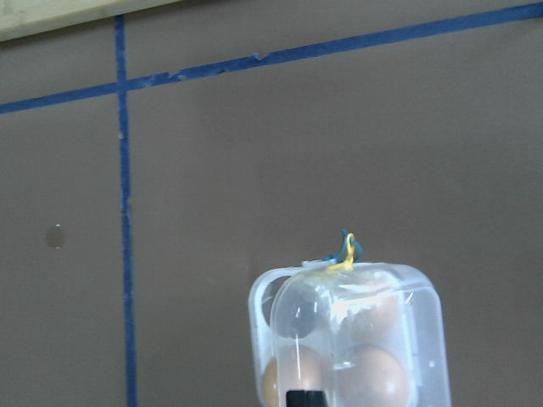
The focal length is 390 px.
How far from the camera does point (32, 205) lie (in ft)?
1.217

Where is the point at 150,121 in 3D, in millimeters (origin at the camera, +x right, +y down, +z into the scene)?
(-106, -70, 342)

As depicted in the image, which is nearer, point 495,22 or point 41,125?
point 495,22

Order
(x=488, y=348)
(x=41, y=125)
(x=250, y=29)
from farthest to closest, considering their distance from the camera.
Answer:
1. (x=41, y=125)
2. (x=250, y=29)
3. (x=488, y=348)

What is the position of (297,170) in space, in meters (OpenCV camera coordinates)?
(0.020, -0.025, 0.310)

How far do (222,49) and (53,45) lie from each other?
0.566ft

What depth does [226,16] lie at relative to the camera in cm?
32.8

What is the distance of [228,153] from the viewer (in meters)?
0.324

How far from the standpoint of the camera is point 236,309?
1.057 feet

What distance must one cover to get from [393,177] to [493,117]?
3.13 inches

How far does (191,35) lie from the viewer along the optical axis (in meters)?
0.334

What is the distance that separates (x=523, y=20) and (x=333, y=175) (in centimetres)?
17.0

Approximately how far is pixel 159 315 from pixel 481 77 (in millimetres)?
314

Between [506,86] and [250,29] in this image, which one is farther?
[250,29]

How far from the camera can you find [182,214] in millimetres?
332

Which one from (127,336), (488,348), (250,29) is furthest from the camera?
(127,336)

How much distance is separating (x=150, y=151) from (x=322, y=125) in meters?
0.151

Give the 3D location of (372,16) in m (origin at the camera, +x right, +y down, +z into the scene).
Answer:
(0.078, -0.142, 0.300)

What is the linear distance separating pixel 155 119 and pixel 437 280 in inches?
10.31

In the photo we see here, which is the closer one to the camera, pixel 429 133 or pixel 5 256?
pixel 429 133

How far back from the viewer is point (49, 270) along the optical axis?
36.4 cm

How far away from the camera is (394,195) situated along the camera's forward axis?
0.292 metres

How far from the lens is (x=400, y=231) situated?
0.950 ft
